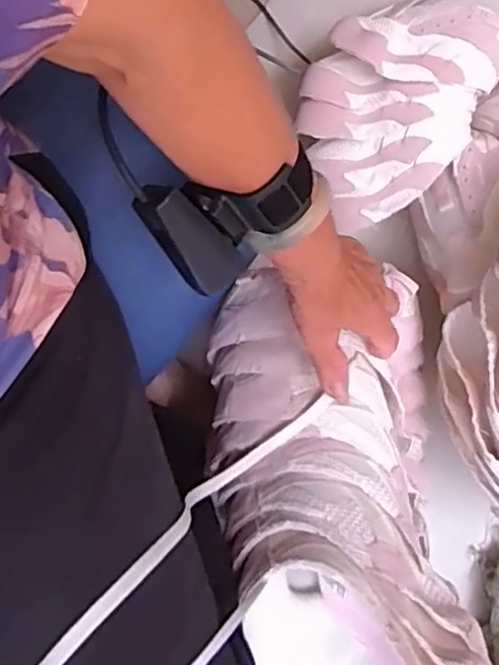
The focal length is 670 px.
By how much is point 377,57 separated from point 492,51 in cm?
12.0

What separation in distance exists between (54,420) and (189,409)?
347 millimetres

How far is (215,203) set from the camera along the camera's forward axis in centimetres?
37.0

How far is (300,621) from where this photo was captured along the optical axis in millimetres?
552

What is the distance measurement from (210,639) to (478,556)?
416 mm

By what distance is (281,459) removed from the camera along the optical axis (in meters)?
0.51

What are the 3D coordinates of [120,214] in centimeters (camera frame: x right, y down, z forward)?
(-9.2, -9.0, 49.8)

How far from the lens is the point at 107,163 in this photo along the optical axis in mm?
498

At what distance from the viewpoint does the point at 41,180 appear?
37.1 cm

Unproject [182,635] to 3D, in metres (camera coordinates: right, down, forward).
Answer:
(-0.032, 0.158, 0.409)

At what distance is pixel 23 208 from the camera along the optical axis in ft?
1.16

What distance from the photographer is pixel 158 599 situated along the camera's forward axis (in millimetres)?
418

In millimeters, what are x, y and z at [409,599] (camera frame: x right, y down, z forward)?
(103, 161, 447)

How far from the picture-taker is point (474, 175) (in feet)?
2.02

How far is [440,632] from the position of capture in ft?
1.50

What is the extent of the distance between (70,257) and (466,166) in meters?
0.41
